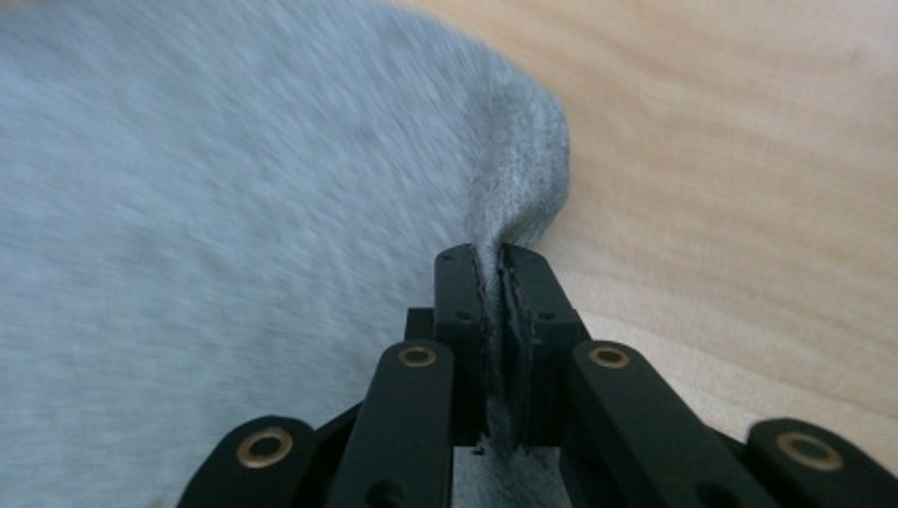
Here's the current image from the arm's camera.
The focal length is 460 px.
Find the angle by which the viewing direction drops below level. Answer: 73 deg
